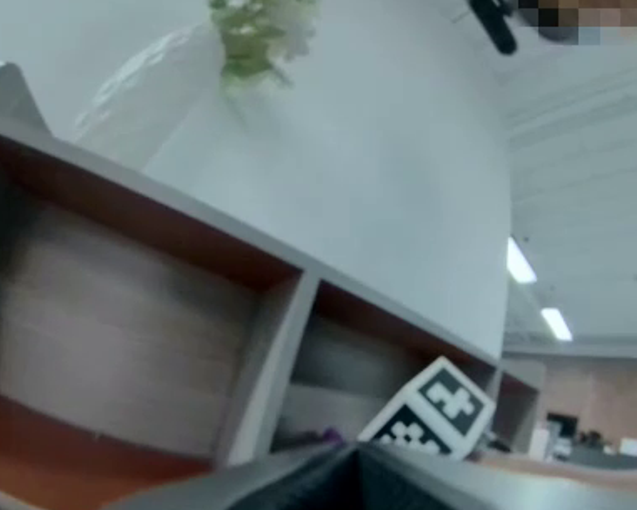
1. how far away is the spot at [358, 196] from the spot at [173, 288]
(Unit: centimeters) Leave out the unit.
28.9
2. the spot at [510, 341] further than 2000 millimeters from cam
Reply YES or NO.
YES.
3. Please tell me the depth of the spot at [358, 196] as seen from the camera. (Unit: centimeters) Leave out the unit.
40.0
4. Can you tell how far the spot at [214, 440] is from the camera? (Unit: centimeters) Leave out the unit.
21.7
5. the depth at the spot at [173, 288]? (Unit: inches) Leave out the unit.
9.6
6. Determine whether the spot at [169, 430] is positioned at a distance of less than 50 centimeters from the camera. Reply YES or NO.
YES.
